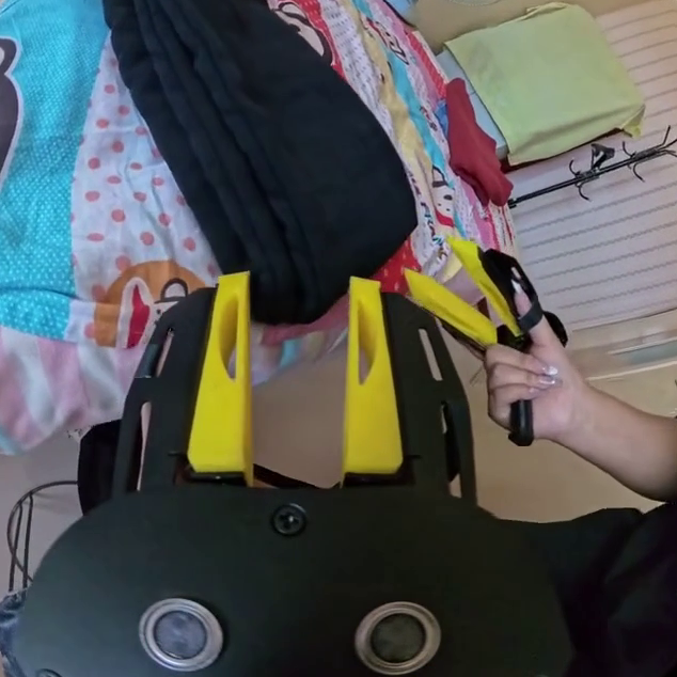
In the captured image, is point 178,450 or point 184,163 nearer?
point 178,450

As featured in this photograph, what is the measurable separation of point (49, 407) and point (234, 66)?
26.7cm

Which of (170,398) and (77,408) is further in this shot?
(77,408)

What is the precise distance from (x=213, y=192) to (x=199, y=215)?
18 mm

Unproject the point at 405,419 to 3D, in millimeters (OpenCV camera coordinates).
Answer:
(18, 21, 78)

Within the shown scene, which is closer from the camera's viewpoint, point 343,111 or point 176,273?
point 176,273

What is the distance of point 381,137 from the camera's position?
28.3cm

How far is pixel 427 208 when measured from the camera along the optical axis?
477 millimetres

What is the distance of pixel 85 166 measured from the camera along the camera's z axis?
13.3 cm

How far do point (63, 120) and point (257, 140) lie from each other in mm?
149

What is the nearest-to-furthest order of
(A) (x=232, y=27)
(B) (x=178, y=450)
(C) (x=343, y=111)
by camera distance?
(B) (x=178, y=450), (A) (x=232, y=27), (C) (x=343, y=111)

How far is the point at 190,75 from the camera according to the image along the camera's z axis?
13.9 cm

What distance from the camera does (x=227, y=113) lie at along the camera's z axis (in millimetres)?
158

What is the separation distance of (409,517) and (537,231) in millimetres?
3103

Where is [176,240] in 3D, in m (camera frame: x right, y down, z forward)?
(-0.107, -0.062, 0.174)

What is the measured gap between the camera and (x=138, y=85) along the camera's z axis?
0.448 feet

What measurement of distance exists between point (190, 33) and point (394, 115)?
50.6cm

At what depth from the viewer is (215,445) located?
6.7 cm

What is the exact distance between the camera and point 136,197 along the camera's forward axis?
159 millimetres

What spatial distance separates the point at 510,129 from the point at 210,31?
237.9 centimetres

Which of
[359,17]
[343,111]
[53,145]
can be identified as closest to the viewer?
[53,145]

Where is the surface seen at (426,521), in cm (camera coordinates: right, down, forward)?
(1.8, 3.7, 5.4)

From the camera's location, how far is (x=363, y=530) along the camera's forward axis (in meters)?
0.052
